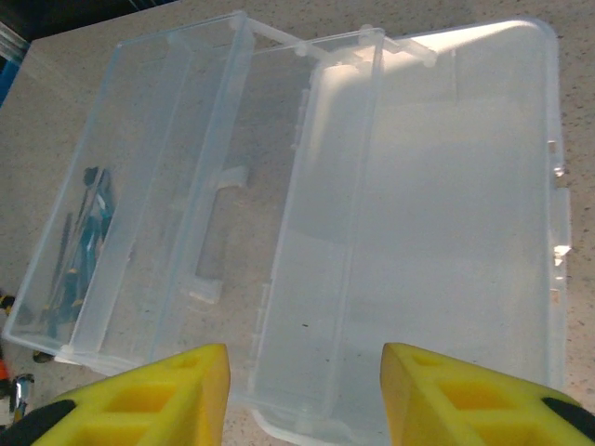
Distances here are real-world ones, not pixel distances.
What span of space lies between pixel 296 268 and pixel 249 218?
71 mm

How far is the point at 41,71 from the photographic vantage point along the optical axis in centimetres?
61.6

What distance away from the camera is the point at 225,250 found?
1.118 feet

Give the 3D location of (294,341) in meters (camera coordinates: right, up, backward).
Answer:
(-0.004, -0.089, -0.281)

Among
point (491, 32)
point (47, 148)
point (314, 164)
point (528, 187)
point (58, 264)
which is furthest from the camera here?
point (47, 148)

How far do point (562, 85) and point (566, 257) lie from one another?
0.437ft

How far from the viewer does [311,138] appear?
336mm

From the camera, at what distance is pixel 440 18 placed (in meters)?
0.332

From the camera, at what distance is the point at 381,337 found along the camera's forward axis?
0.262 meters

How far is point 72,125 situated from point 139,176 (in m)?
0.360

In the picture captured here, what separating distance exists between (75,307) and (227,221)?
198 millimetres

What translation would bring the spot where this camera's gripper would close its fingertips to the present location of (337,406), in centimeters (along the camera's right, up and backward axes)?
(2.6, -9.4, -16.6)

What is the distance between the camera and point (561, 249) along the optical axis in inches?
6.99

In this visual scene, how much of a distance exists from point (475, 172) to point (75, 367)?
0.415 m

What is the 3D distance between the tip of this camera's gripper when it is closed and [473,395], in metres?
0.040

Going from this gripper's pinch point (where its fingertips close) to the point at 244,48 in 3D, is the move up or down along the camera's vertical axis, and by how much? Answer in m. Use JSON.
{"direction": "up", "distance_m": 0.156}

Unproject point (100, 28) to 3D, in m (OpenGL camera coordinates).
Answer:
(-0.320, 0.321, -0.582)

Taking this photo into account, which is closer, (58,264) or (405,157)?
(405,157)

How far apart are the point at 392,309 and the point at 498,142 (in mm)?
150

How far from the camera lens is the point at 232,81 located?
243mm

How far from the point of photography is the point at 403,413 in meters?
0.075

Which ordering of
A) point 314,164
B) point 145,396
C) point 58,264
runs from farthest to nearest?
point 58,264 > point 314,164 > point 145,396

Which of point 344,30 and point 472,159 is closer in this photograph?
point 472,159

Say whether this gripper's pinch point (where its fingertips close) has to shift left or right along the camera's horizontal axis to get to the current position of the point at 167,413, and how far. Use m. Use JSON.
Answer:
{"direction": "left", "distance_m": 0.023}

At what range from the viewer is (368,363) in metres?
0.259

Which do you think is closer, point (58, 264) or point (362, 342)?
point (362, 342)

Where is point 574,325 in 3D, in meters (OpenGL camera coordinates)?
(0.169, -0.061, -0.220)
